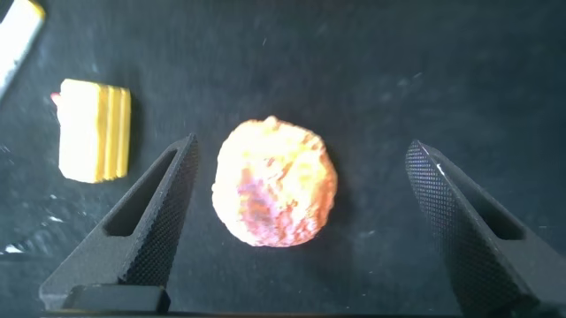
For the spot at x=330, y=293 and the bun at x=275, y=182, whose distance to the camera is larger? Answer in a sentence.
Comparing the bun at x=275, y=182 and the spot at x=330, y=293, the more distant object is the spot at x=330, y=293.
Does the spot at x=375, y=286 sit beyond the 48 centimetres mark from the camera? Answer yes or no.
no
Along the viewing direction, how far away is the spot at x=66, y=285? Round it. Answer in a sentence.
In camera coordinates, the spot at x=66, y=285 has a depth of 6 centimetres.
